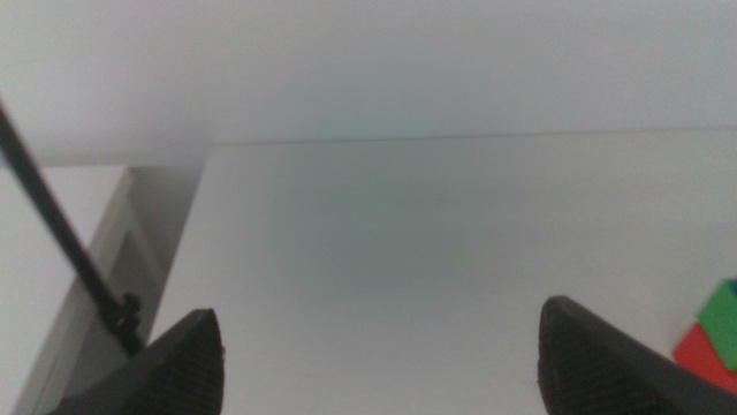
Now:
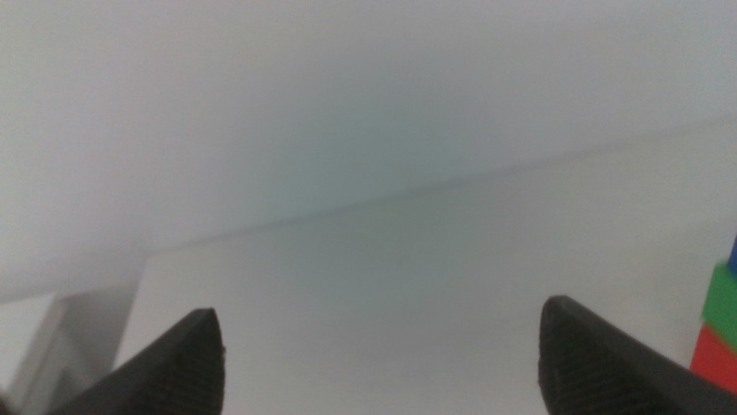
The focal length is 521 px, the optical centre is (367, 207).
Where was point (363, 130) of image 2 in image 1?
[431, 69]
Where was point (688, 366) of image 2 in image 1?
[672, 353]
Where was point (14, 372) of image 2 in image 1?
[92, 233]
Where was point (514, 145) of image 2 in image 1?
[572, 109]
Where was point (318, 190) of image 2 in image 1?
[376, 116]
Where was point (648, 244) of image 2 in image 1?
[671, 235]
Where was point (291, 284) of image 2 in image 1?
[339, 202]
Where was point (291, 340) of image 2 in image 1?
[334, 255]
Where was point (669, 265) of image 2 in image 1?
[684, 258]
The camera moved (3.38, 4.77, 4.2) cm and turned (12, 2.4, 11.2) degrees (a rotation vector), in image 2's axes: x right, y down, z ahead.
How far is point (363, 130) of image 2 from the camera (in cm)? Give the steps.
Match in image 1: (431, 69)
Lens distortion: small
Without the rotation = (431, 69) rotated by (-12, -2.4, -11.2) degrees = (391, 174)
Parallax in y = 174 − 130 = 44 px
Pixels from centre = 174 − 207 = -33 px
Depth = (focal length × move down − pixels from centre × move ahead) ÷ parallax = (521 × 4.77 − (-33) × 4.2) ÷ 44 = (2485.17 − (-138.6)) ÷ 44 = 2623.77 ÷ 44 = 59.6 cm
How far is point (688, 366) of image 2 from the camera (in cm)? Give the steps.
Match in image 1: (672, 353)
Lens distortion: small
Without the rotation = (672, 353) rotated by (-12, -2.4, -11.2) degrees = (698, 408)
Parallax in y = 408 − 366 = 42 px
Pixels from centre = 408 − 207 = 201 px
Depth = (focal length × move down − pixels from centre × move ahead) ÷ parallax = (521 × 4.77 − 201 × 4.2) ÷ 42 = (2485.17 − 844.2) ÷ 42 = 1640.97 ÷ 42 = 39.1 cm
